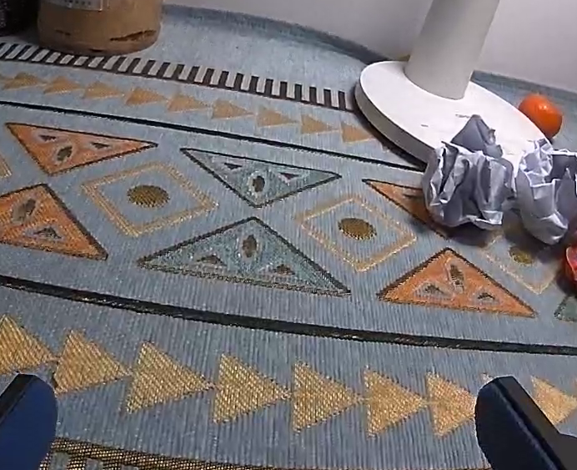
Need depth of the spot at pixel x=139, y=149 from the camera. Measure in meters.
0.258

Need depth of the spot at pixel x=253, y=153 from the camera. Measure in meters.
0.279

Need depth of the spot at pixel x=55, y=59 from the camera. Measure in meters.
0.315

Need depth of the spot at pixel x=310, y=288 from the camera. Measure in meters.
0.213

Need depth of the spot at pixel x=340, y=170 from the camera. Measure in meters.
0.286

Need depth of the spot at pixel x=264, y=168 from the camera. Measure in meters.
0.270

